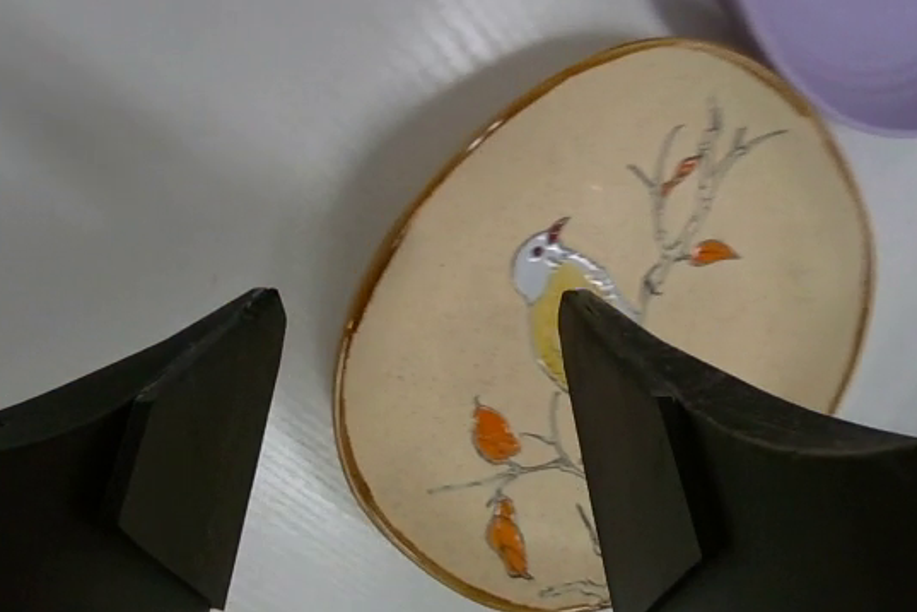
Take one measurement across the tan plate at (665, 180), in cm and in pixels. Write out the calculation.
True span ~ 19.5 cm
Edge pixels: (371, 515), (823, 127)
Span in the image = sqrt((823 - 371)**2 + (515 - 127)**2) = 596 px
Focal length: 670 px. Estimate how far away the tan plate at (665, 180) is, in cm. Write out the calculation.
Distance = focal length * true span / span in the image = 670 * 19.5 / 596 = 21.9 cm
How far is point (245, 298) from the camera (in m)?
0.135
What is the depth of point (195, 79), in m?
0.178
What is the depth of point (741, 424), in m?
0.073
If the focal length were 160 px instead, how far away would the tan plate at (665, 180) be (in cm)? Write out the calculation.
Distance = focal length * true span / span in the image = 160 * 19.5 / 596 = 5.2 cm
